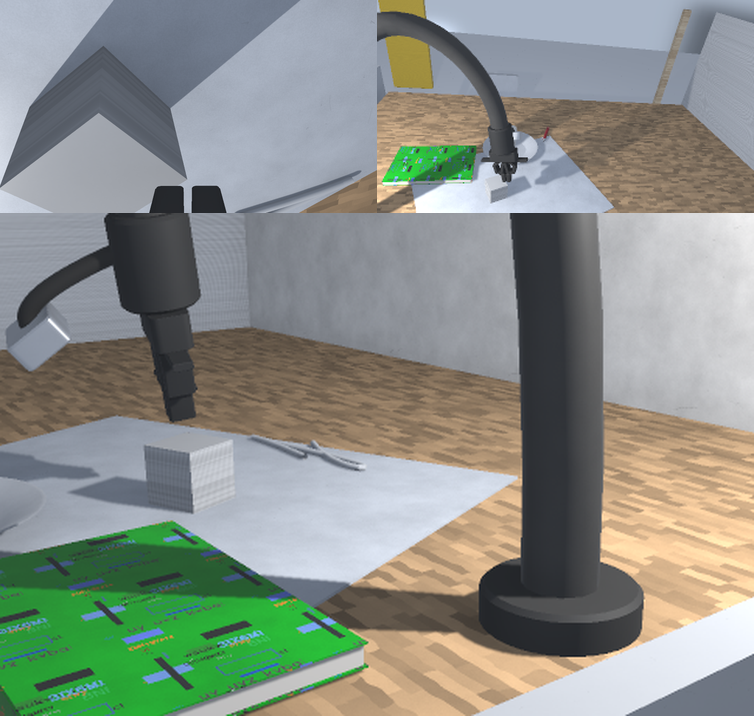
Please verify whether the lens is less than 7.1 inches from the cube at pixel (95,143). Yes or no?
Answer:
Yes
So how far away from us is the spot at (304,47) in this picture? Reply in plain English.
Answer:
The distance from the camera to the spot at (304,47) is 5.9 inches.
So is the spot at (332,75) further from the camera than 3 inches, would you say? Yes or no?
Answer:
Yes
